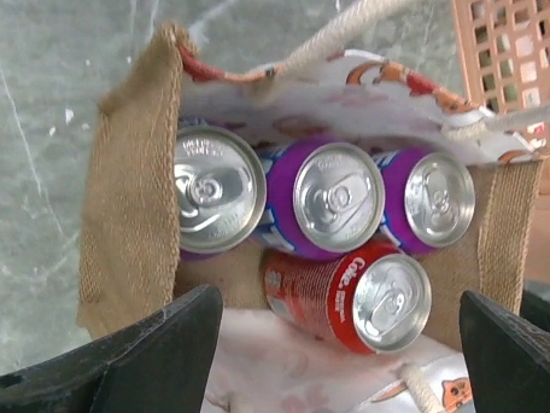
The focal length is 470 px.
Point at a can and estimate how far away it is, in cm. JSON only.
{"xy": [366, 301], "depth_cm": 24.8}
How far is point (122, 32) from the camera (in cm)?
28.3
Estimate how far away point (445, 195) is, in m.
0.28
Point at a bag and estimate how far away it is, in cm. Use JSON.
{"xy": [315, 406], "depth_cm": 26.1}
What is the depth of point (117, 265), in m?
0.20
